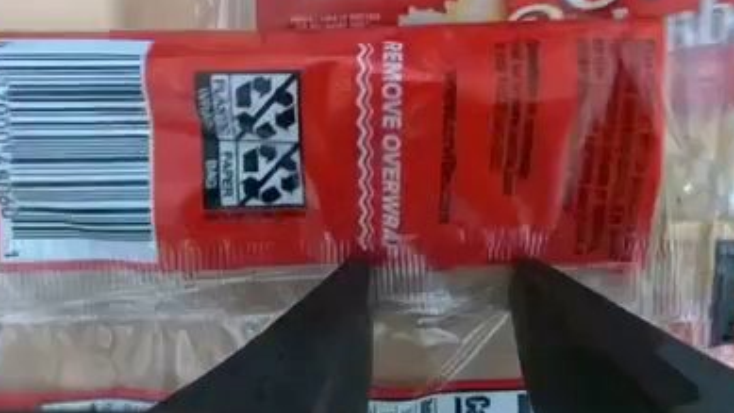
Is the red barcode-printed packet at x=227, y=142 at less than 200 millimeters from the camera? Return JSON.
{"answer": true}

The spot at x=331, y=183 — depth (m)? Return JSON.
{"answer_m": 0.101}

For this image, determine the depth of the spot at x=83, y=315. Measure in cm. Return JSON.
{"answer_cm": 10.6}

